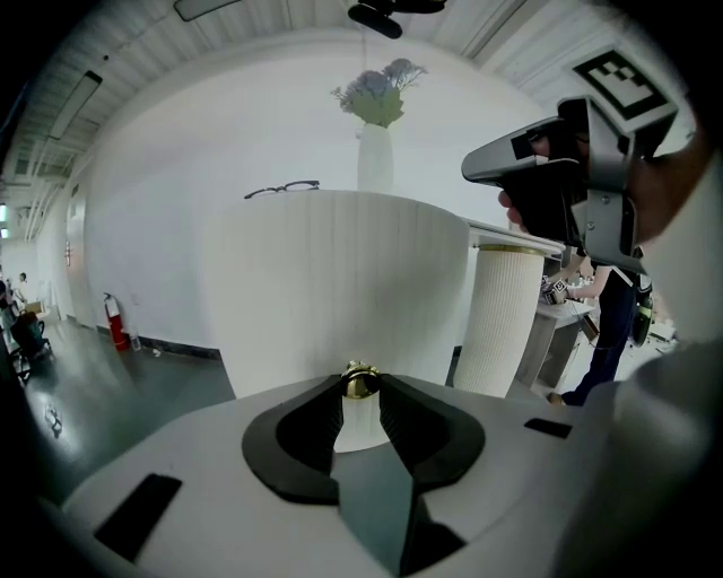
Which one is closer up, the surface at (484, 295) or the surface at (481, 167)?
[a] the surface at (484, 295)
[b] the surface at (481, 167)
Answer:
[b] the surface at (481, 167)
Checking: how far is the surface at (427, 166) from the surface at (399, 164)?
[a] 30 centimeters
[b] 17 centimeters
[c] 9 centimeters
Answer:
[b] 17 centimeters
What's the camera depth reading for the surface at (482, 248)?
[a] 58 centimeters
[b] 88 centimeters
Answer:
[a] 58 centimeters
